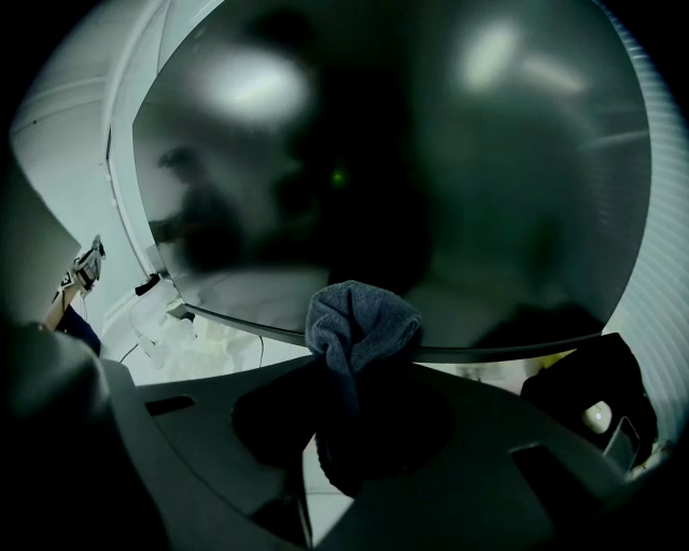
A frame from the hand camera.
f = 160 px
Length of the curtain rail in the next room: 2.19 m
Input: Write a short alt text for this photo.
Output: A fisheye view of a gripper holding a bunched cloth up to a dark, glossy panel with blurry reflections.
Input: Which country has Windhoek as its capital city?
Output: Windhoek is the capital of Namibia.
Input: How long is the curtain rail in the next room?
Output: The curtain rail in the next room is 2.19 m long.
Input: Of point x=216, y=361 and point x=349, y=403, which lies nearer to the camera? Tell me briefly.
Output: Pretty sure it's point x=349, y=403.
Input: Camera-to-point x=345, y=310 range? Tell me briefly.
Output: That's 10.8 centimetres.
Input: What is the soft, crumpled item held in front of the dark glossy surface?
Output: A cloth
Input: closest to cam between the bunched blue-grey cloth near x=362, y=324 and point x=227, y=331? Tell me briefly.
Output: The bunched blue-grey cloth near x=362, y=324, by the look of it.
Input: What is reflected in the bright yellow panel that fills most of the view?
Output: The big panel is dark, not bright yellow; it shows blurry figures and lights.
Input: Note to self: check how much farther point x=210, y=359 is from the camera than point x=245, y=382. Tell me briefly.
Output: I'd say 20.0 centimetres.
